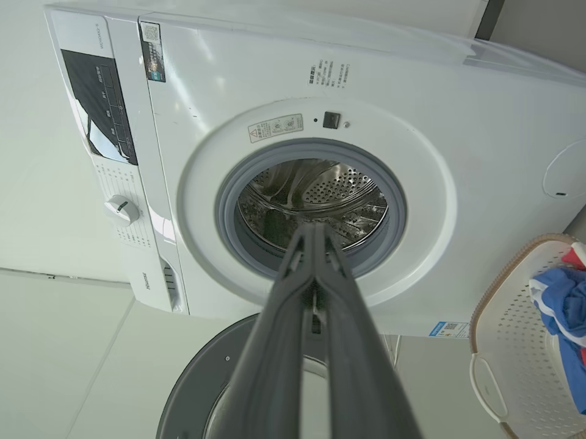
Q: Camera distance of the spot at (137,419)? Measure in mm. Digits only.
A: 1190
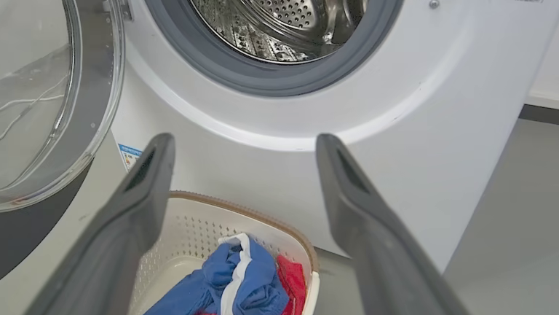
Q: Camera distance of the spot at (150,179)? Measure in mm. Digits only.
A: 89
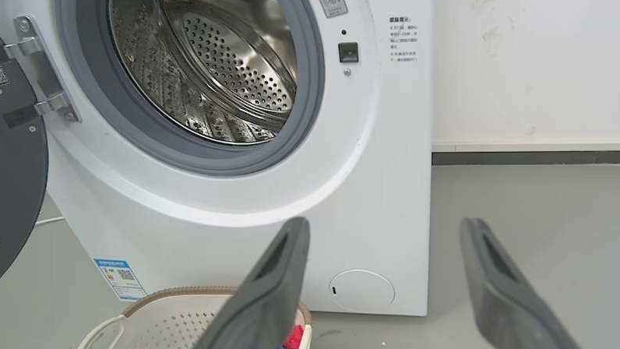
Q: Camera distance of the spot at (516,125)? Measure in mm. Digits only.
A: 1001
